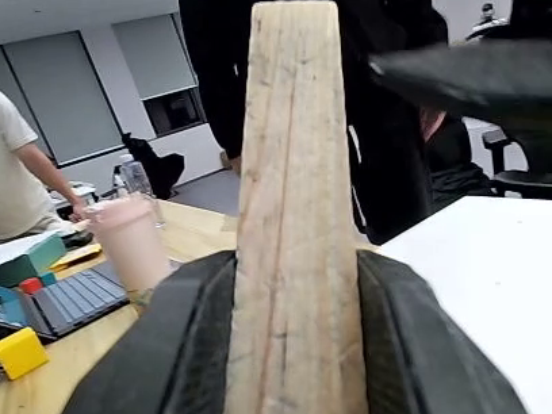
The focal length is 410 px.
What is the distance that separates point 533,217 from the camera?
519 millimetres

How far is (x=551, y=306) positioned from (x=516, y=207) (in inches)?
9.43

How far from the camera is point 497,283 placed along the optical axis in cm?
41.2

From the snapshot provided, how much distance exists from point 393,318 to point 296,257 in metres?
0.028

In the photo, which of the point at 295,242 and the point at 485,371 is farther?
the point at 295,242

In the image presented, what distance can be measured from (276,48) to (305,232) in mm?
61

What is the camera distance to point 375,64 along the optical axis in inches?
4.54

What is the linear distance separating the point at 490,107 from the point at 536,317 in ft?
1.048

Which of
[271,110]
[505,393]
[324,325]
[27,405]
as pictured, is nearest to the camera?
[505,393]

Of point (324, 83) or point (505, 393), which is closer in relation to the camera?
point (505, 393)

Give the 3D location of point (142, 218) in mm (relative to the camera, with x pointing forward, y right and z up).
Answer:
(578, -187, -17)

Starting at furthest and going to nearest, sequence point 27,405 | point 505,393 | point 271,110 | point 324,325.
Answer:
point 27,405 > point 271,110 > point 324,325 > point 505,393

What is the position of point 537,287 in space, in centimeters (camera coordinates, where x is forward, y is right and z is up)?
(38.6, 25.1, -7.7)

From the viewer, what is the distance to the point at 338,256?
8.8 centimetres

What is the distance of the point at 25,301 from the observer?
0.795 meters

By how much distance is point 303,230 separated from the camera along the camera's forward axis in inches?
3.66

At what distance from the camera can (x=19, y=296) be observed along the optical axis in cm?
79.9

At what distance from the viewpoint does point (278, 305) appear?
0.268ft

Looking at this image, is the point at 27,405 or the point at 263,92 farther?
the point at 27,405

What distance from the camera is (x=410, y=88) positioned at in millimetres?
112

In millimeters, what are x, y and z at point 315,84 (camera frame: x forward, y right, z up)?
(115, 11, 34)

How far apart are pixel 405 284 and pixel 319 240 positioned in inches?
0.95
